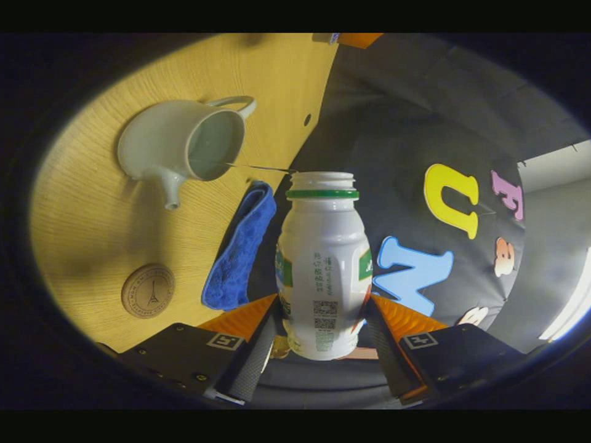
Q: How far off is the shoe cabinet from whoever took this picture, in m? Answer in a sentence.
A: I can't see the shoe cabinet here.
Q: Can you see a bottle?
A: yes
